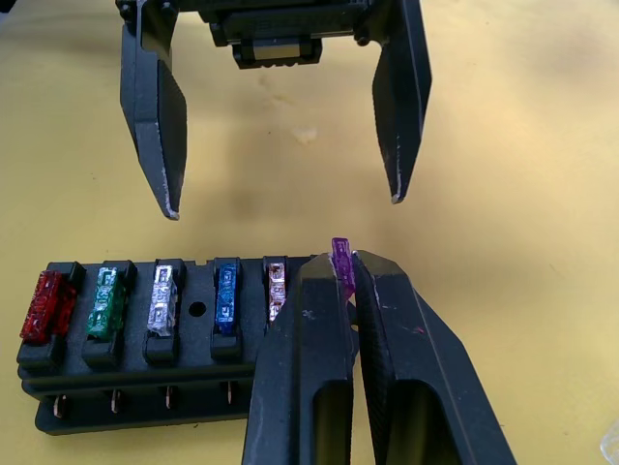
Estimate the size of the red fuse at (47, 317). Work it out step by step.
Actual size ≈ 1.9 cm
Opposite edges: (40, 342), (62, 275)
Size in the image = √((62 - 40)² + (342 - 275)²) = 71 px
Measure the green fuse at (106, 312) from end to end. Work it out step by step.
Actual size ≈ 1.9 cm
Opposite edges: (101, 339), (116, 271)
Size in the image = √((116 - 101)² + (339 - 271)²) = 70 px
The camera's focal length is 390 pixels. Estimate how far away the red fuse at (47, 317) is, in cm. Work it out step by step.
Distance = focal length · actual size / size in the image = 390 · 1.9 / 71 = 10.4 cm
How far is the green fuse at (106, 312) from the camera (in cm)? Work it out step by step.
Distance = focal length · actual size / size in the image = 390 · 1.9 / 70 = 10.6 cm
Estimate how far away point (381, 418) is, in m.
0.064
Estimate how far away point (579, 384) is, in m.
0.133
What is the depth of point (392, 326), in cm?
6.7
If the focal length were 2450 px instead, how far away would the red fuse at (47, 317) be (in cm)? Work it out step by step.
Distance = focal length · actual size / size in the image = 2450 · 1.9 / 71 = 65.6 cm
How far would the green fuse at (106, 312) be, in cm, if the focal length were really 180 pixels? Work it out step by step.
Distance = focal length · actual size / size in the image = 180 · 1.9 / 70 = 4.9 cm
